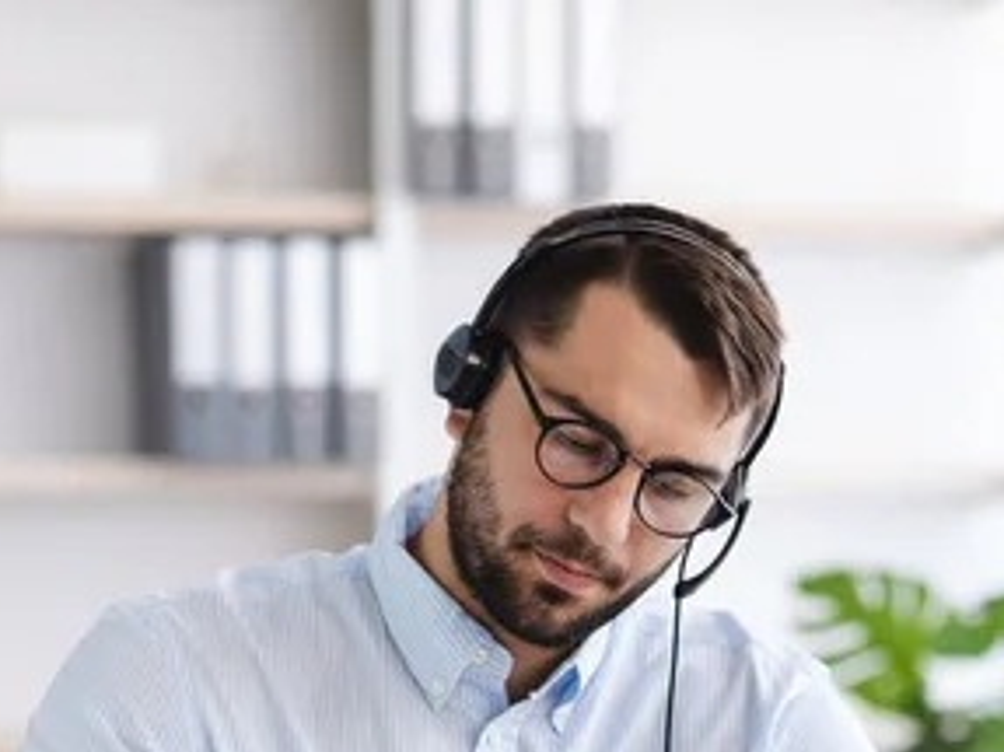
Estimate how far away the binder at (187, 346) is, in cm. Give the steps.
Endpoints: (178, 235), (185, 459)
Actual size ≈ 29.3 cm
Size in the image = √((185 − 178)² + (459 − 235)²) = 224 px
Focal length ≈ 3220 px
Depth = focal length × actual size / size in the image = 3220 × 29.3 / 224 = 421.2 cm
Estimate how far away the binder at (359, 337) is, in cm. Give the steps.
Endpoints: (356, 236), (355, 464)
Actual size ≈ 30.1 cm
Size in the image = √((356 − 355)² + (464 − 236)²) = 228 px
Depth = focal length × actual size / size in the image = 3220 × 30.1 / 228 = 425.1 cm
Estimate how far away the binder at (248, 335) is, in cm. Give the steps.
Endpoints: (248, 236), (248, 462)
Actual size ≈ 29.6 cm
Size in the image = 462 − 236 = 226 px
Depth = focal length × actual size / size in the image = 3220 × 29.6 / 226 = 421.7 cm
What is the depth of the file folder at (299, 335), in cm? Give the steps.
Endpoints: (309, 235), (298, 461)
Actual size ≈ 29.7 cm
Size in the image = √((309 − 298)² + (461 − 235)²) = 226 px
Depth = focal length × actual size / size in the image = 3220 × 29.7 / 226 = 423.2 cm
